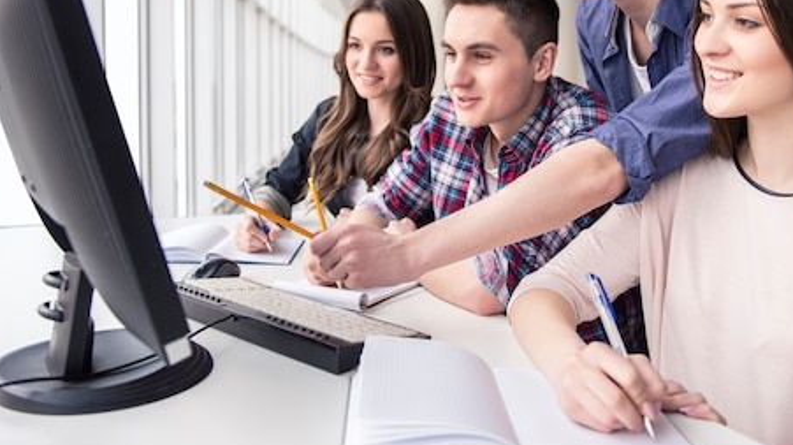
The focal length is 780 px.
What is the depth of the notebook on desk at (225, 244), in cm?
179.1
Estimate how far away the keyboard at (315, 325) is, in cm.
112.8
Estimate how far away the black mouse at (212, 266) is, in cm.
142.7
